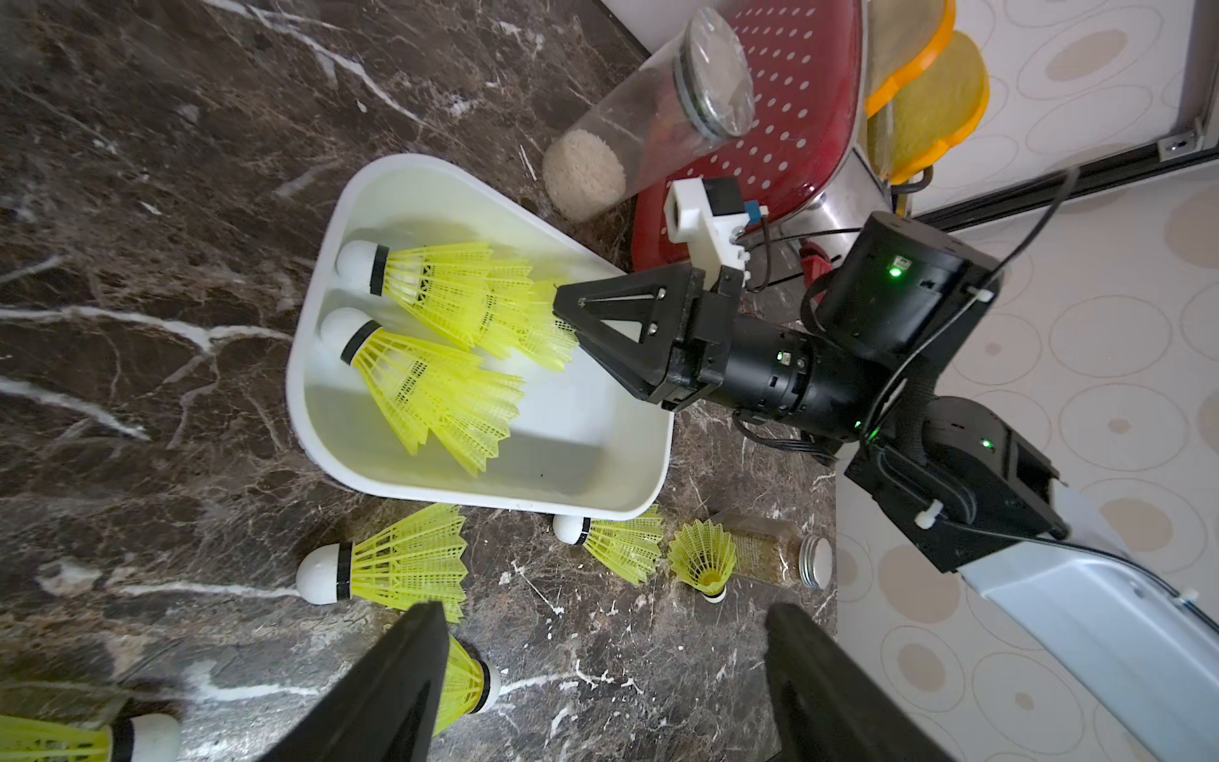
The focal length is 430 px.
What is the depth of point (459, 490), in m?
0.22
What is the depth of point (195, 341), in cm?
20.3
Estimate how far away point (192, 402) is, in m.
0.20
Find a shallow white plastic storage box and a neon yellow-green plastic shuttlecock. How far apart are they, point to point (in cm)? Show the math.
Shallow white plastic storage box: pixel (581, 461), depth ≈ 35.1 cm
Neon yellow-green plastic shuttlecock: pixel (700, 548), depth ≈ 41.5 cm
Difference in the image plane ≈ 14.5 cm
Depth difference = 41.5 - 35.1 = 6.4 cm
Straight-line distance = √(difference in the image plane² + depth difference²) = √(14.5² + 6.4²) = 15.8 cm
